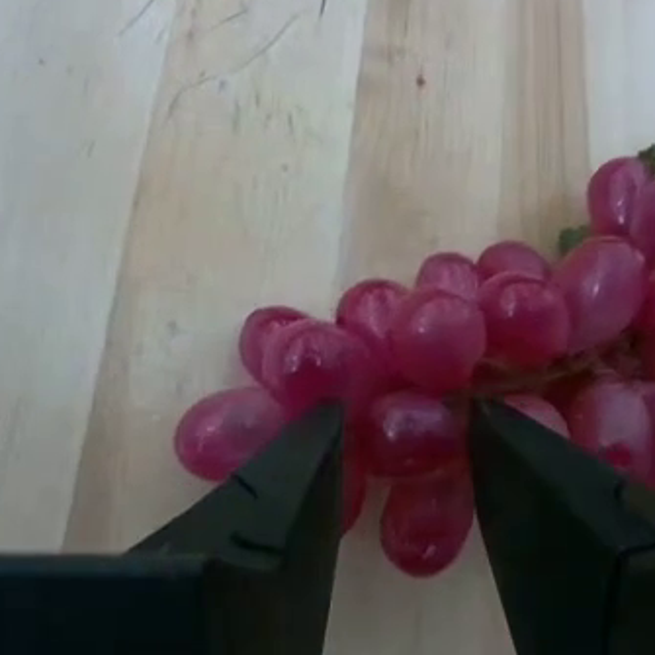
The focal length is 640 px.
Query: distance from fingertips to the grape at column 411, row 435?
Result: 0.005m.
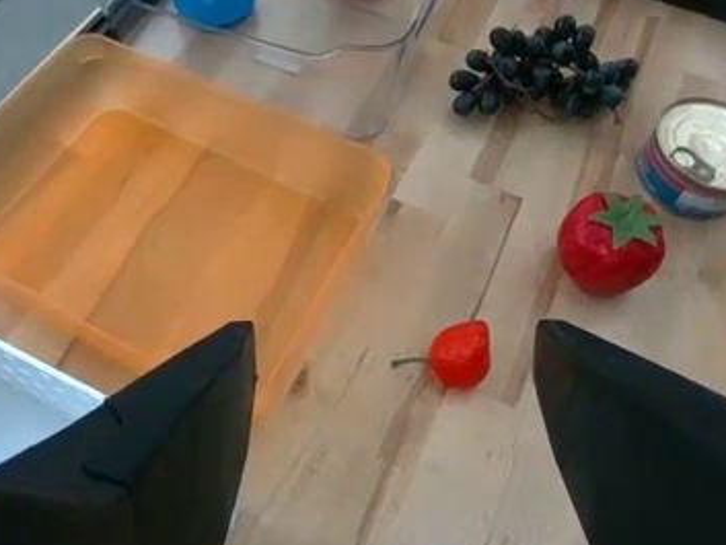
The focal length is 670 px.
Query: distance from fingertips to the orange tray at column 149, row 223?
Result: 0.391m.
